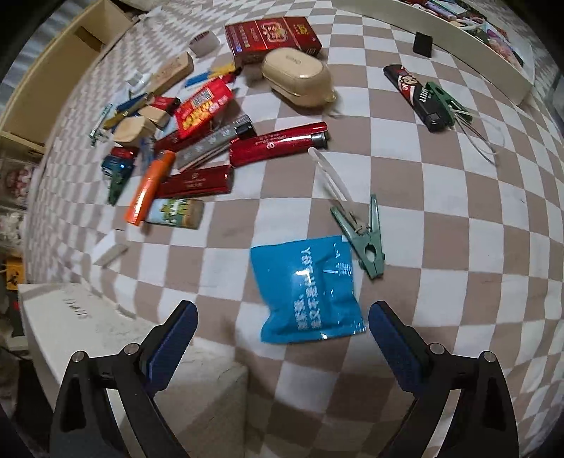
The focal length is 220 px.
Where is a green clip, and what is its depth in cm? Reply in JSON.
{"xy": [367, 243], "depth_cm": 13.0}
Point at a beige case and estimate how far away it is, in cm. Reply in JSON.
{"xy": [294, 73], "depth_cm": 13.0}
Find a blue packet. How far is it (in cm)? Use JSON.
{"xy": [304, 279], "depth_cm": 13.0}
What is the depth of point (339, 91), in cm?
15.5
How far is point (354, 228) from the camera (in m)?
0.136
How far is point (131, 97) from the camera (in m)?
0.263
